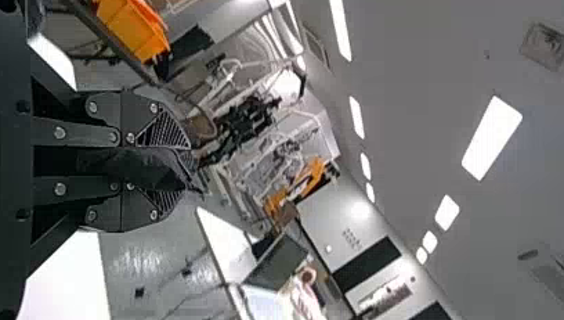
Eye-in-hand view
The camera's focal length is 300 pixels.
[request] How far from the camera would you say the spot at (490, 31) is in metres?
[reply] 2.1 metres
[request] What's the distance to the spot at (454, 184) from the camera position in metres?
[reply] 4.0 metres
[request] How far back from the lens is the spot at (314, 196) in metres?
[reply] 8.5 metres
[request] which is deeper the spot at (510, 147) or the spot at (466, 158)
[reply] the spot at (466, 158)
